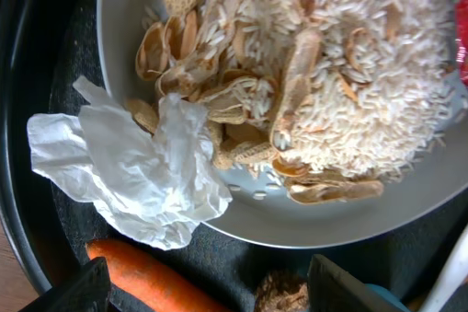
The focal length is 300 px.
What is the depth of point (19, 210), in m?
0.132
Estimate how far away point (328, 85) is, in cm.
11.3
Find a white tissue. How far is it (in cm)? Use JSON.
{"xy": [150, 183], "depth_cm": 9.3}
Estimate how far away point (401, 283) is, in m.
0.204
